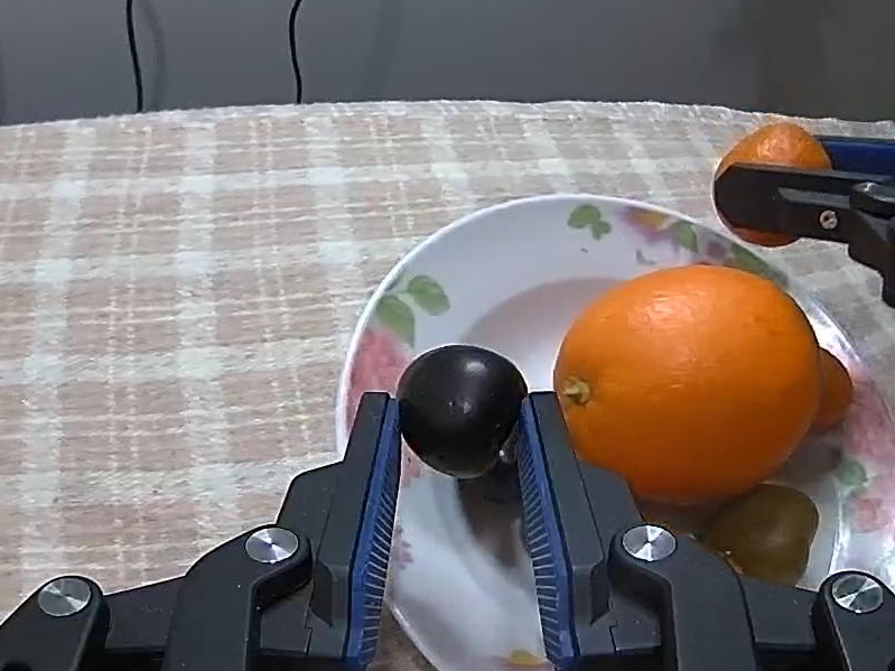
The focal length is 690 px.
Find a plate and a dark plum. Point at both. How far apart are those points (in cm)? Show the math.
Plate: at (887, 501), depth ≈ 17.4 cm
Dark plum: at (459, 411), depth ≈ 11.4 cm
Gap in the image plane ≈ 14.4 cm
Depth gap = 17.4 - 11.4 = 6.0 cm
Distance = sqrt(gap in the image plane^2 + depth gap^2) = sqrt(14.4^2 + 6.0^2) = 15.6 cm
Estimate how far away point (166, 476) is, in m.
0.164
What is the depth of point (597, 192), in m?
0.288
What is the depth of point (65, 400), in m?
0.169
